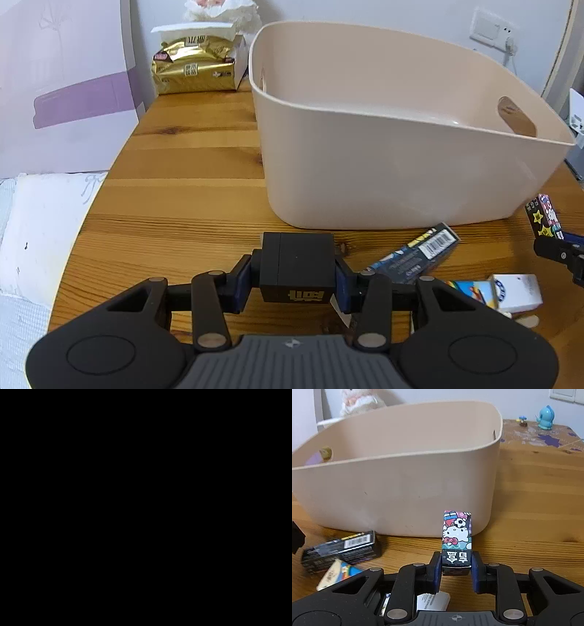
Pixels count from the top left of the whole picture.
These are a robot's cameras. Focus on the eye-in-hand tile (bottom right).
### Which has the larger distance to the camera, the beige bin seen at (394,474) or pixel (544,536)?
Pixel (544,536) is farther.

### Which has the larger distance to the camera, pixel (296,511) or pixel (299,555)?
Pixel (296,511) is farther.

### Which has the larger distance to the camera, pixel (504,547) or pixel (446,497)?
Pixel (504,547) is farther.

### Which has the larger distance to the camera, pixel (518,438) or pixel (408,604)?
Pixel (518,438) is farther.

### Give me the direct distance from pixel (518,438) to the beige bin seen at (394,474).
I'd say 14.9 in.

